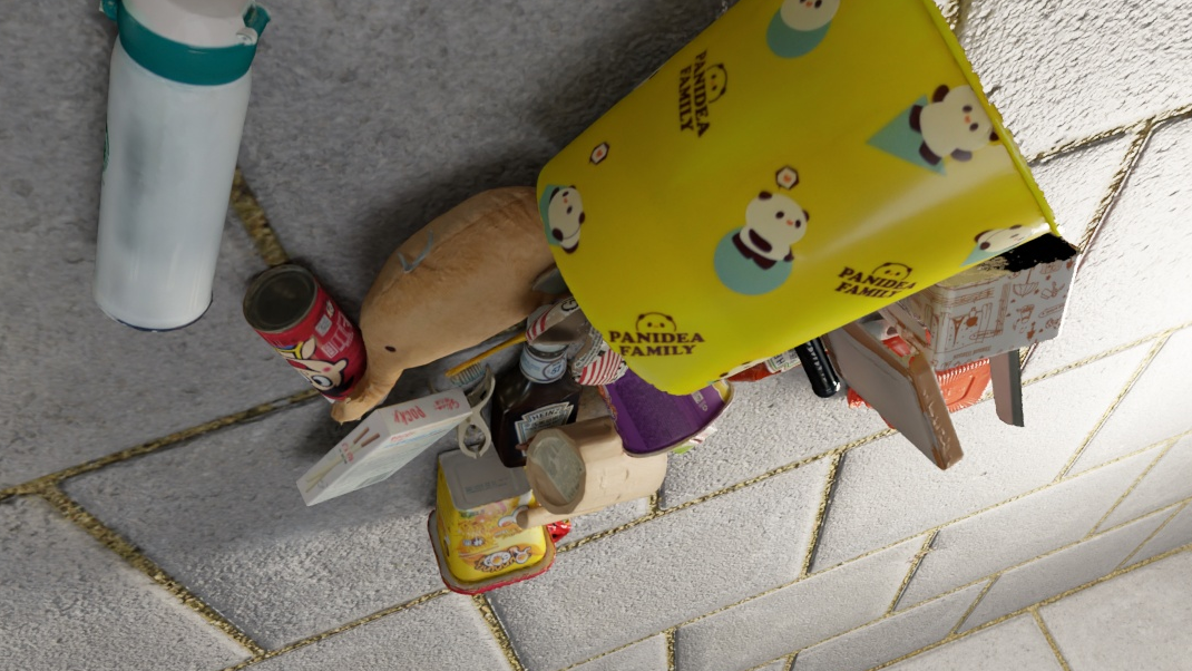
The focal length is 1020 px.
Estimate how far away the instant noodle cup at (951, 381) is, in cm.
112.4
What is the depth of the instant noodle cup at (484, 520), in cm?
100.1
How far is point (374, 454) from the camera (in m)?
0.842
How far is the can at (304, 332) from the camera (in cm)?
73.6
